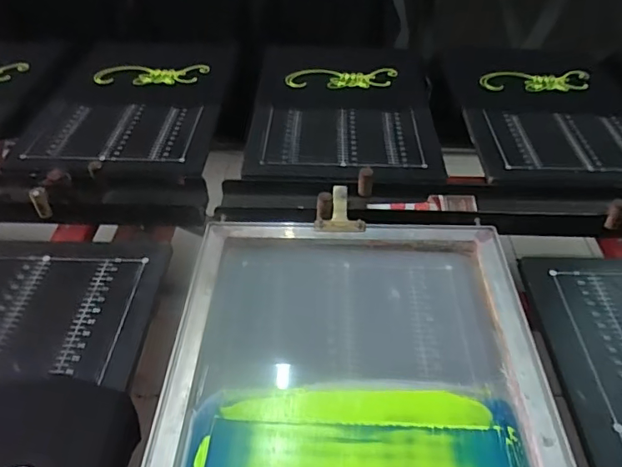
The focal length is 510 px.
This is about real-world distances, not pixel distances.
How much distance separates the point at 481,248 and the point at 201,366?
44.7cm

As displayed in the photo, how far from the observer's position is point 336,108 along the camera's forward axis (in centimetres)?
112.9

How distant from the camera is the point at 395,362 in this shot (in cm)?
66.8

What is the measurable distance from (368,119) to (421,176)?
20.8 cm

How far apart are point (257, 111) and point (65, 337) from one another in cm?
62.7

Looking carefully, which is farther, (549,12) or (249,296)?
(549,12)

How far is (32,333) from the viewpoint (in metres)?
0.705

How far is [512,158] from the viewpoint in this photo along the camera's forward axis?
3.243ft

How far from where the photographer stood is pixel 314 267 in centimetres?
78.4

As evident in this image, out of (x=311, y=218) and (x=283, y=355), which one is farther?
(x=311, y=218)

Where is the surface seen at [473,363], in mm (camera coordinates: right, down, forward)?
(211, 169, 662)

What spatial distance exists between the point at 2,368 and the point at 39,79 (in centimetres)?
80.0

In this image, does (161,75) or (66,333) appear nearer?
(66,333)

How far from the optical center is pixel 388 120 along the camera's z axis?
1089 millimetres

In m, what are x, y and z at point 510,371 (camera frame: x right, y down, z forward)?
(0.252, 0.174, 0.642)

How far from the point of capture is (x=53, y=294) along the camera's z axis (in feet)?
2.452

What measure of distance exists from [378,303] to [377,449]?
21.2cm

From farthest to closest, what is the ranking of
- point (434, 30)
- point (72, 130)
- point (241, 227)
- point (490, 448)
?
point (434, 30) → point (72, 130) → point (241, 227) → point (490, 448)

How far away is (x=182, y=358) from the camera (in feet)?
2.115

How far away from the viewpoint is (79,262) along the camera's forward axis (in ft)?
2.591

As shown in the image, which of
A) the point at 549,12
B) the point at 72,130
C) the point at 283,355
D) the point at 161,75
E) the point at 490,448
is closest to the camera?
the point at 490,448

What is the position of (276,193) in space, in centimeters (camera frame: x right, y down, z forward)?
(-6.3, -7.2, 92.5)

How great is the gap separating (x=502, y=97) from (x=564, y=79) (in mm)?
178
